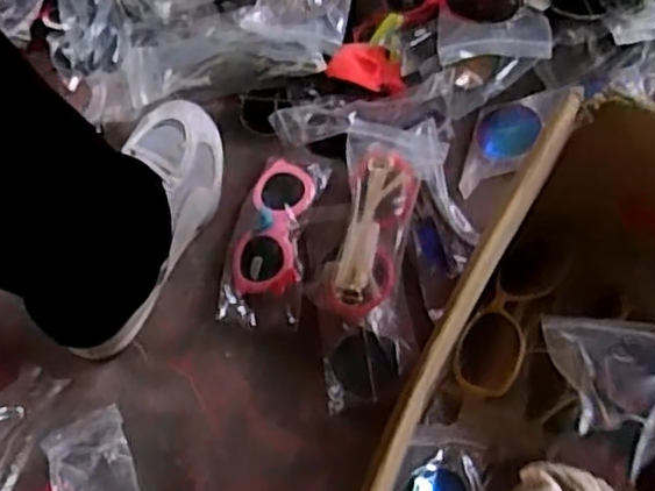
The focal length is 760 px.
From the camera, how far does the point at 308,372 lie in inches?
26.13

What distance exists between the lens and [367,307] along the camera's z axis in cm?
65.2

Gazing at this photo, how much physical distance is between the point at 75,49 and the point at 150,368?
0.976 feet

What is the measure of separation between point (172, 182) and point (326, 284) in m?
0.165

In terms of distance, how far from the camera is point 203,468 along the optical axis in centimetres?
65.3

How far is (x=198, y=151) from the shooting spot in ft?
2.307

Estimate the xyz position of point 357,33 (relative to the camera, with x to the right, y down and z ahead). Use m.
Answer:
(0.030, -0.209, 0.752)

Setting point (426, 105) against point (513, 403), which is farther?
point (426, 105)

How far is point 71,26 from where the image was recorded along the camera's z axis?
29.11 inches

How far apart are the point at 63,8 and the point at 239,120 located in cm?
20.7

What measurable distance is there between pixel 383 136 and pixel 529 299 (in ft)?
0.625

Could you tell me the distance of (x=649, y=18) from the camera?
0.677m

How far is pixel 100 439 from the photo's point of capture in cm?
63.5

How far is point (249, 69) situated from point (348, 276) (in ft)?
0.721

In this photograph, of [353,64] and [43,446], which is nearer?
[43,446]

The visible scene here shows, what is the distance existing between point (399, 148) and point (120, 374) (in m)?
0.319

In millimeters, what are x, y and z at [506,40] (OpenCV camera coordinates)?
(159, -183, 686)

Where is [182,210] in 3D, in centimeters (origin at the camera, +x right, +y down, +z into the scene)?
(-13.5, -3.3, 70.3)

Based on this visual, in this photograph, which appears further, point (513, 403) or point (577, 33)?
point (577, 33)

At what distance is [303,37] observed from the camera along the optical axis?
0.723 metres

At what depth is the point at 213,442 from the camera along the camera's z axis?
2.163ft
